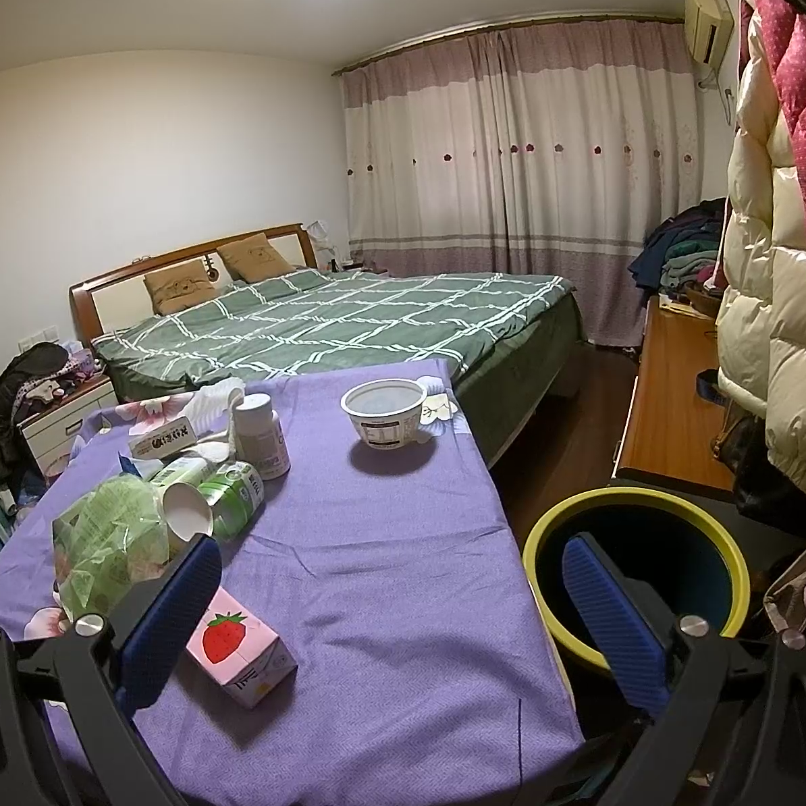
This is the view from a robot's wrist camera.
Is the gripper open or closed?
The gripper is open.
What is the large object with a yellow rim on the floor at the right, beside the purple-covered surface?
It is an open bin with a dark interior.
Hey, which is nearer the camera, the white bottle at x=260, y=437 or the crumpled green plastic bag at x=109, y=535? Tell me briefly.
The closer one is the crumpled green plastic bag.
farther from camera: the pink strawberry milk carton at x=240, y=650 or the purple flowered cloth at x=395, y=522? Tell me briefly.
The purple flowered cloth lies farther out.
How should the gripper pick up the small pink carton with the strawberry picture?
Grip its sides gently, without squeezing hard.
